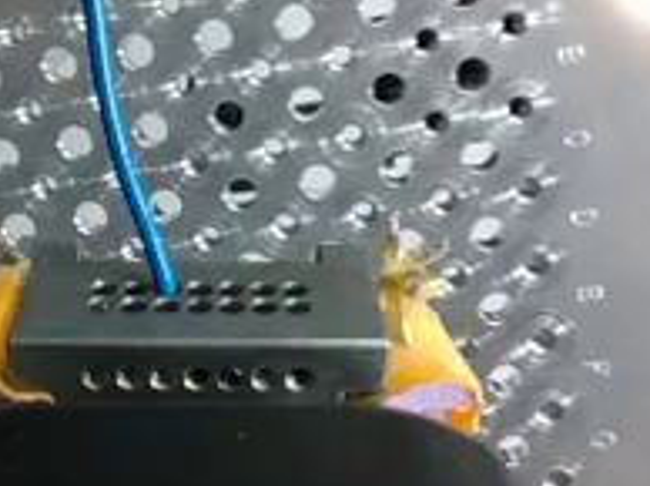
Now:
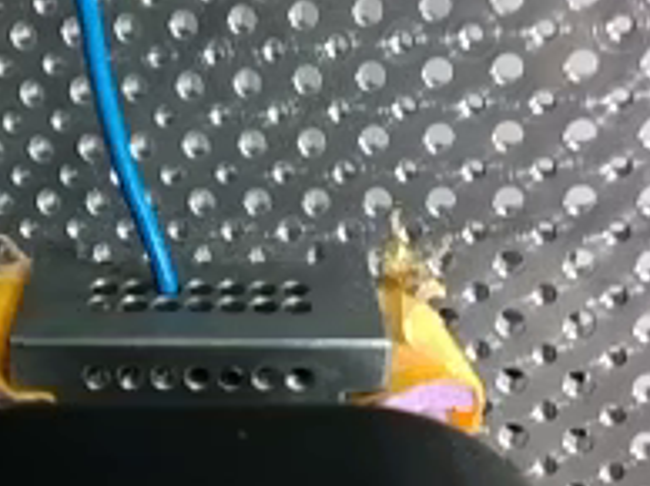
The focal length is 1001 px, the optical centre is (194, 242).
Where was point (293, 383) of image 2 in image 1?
moved
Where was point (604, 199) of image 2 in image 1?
out of view
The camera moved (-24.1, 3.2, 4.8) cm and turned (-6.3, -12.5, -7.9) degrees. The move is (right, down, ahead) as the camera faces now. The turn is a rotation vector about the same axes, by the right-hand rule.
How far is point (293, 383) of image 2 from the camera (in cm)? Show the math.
Match in image 1: it moved, so can't triangulate
Estimated depth ≈ 11.0 cm
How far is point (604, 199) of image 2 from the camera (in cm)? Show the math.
Match in image 1: out of view, so can't triangulate
Estimated depth ≈ 29.5 cm
